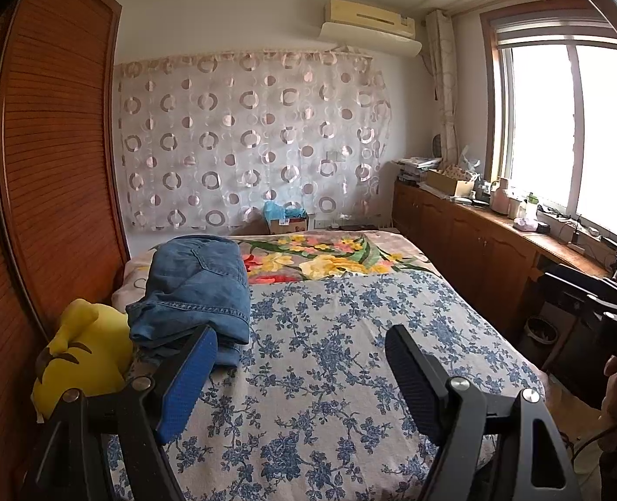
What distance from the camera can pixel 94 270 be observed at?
80.1cm

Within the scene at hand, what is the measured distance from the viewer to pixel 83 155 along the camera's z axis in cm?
71.4

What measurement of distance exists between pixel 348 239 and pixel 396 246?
27.3 cm

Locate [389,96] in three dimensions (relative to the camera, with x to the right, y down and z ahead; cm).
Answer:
(67.8, -128.8, 193.1)

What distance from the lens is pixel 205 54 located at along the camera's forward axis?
1.496 m

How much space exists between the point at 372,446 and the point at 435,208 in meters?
1.841

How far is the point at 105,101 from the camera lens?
784 millimetres

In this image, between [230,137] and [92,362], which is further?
[230,137]

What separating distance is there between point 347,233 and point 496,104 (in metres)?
1.497

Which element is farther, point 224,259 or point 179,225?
point 179,225

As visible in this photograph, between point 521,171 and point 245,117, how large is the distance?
201.9cm

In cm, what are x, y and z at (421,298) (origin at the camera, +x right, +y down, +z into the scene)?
(23.8, 9.9, 53.2)

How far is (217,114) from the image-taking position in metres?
1.722

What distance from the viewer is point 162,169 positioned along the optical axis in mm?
1774

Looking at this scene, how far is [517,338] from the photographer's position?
1156 millimetres

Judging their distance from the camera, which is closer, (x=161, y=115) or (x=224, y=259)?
(x=224, y=259)

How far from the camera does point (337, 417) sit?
276mm
